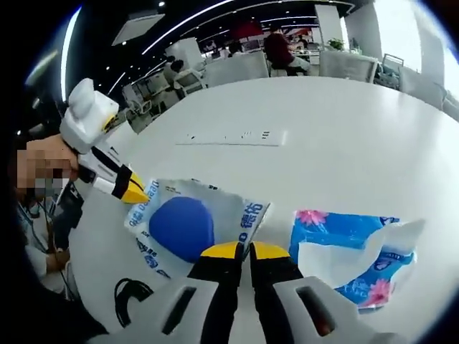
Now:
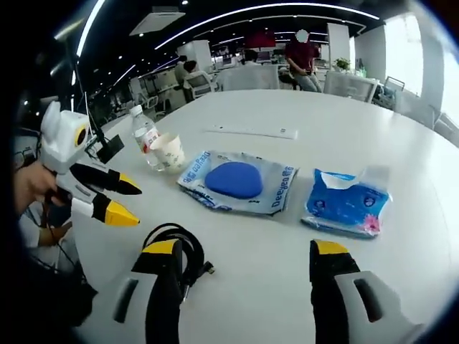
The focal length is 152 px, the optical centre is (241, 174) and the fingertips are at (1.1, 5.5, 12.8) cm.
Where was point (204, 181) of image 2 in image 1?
[148, 227]
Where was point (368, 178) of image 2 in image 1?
[389, 240]
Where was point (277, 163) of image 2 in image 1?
[239, 196]
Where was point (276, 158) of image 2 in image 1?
[249, 182]
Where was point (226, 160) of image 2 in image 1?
[175, 194]
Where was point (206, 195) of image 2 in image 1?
[148, 248]
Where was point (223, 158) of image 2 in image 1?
[171, 190]
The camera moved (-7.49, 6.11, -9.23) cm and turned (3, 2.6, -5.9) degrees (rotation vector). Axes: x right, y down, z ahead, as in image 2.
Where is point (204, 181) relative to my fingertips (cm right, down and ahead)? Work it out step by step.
In image 1: (148, 227)
Lens distortion: too large to triangulate
Depth by eye ≈ 29.2 cm
Right of the camera ≈ -7.4 cm
Down from the camera ≈ 1.4 cm
From the fingertips = (right, down, depth) - fingertips = (-7.4, 1.4, 29.2) - (1.1, 5.5, 12.8) = (-8.5, -4.1, 16.4) cm
Is that point where the fingertips would close? no
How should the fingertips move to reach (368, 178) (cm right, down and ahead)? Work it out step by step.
In image 1: (389, 240)
Lens distortion: too large to triangulate
Depth by eye ≈ 16.0 cm
Right of the camera ≈ 18.2 cm
Down from the camera ≈ 0.6 cm
From the fingertips = (right, down, depth) - fingertips = (18.2, 0.6, 16.0) - (1.1, 5.5, 12.8) = (17.1, -4.9, 3.2) cm
Is that point where the fingertips would close? no
